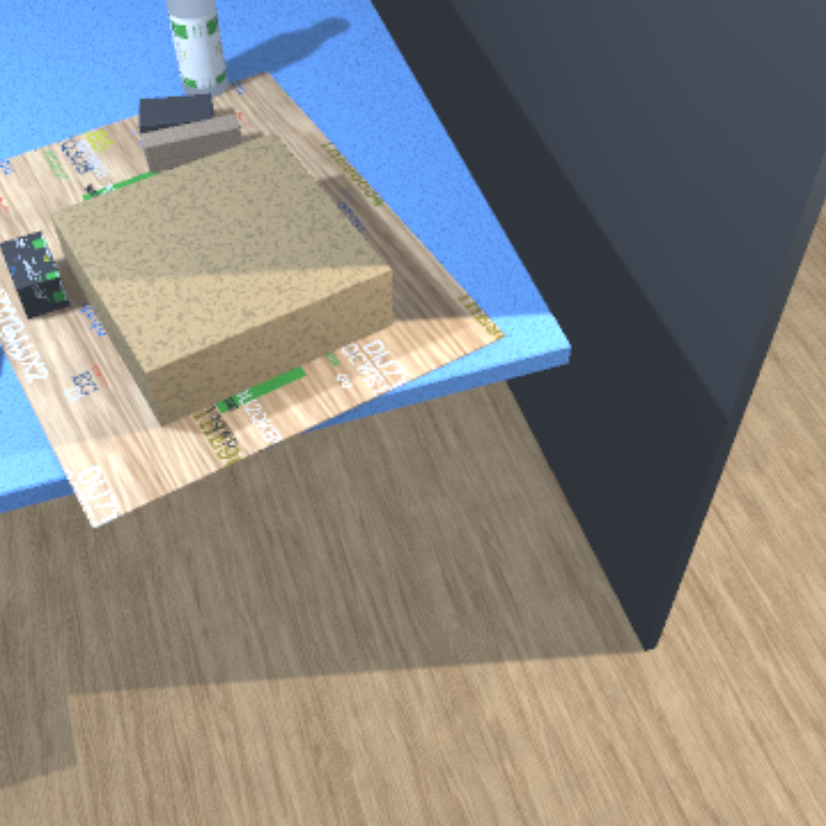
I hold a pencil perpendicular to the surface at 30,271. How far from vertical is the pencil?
2 degrees
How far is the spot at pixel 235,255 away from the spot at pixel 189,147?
25 centimetres
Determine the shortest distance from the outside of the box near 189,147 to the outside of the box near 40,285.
16 centimetres
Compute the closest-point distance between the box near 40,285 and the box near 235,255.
1 centimetre
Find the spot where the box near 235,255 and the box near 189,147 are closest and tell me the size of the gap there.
8 centimetres
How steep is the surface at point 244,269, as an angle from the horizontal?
0 degrees
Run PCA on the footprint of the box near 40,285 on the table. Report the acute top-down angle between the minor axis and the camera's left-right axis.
26 degrees
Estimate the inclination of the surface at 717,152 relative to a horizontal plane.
90 degrees
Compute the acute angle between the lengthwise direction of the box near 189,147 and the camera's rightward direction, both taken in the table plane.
20 degrees
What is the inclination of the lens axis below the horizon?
51 degrees
